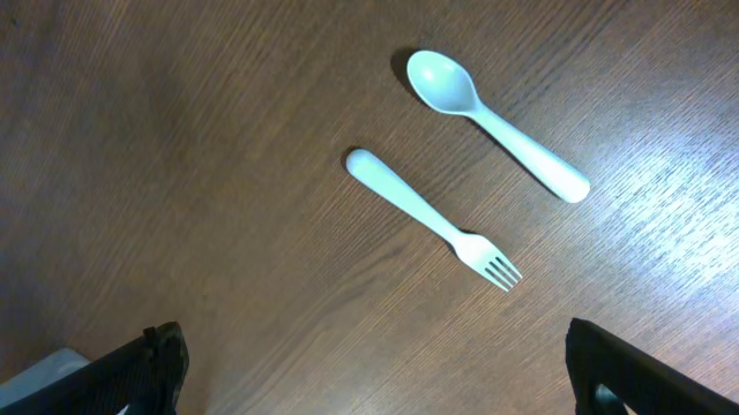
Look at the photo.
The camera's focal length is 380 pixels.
Query: Estimate the camera's range to the spoon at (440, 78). [mm]
Result: approx. 259mm
Query: which direction should the robot hand go, and how much, to face the spoon straight on
[mm]
Result: right: 50mm; up: 44mm
Query: Question for the scene: gripper goes 400mm ahead in its facing direction — is the white plastic fork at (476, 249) still beyond it? True or false?
Result: false
Query: Sideways distance, fingertips to the white plastic fork (mm)?
Result: right: 85mm
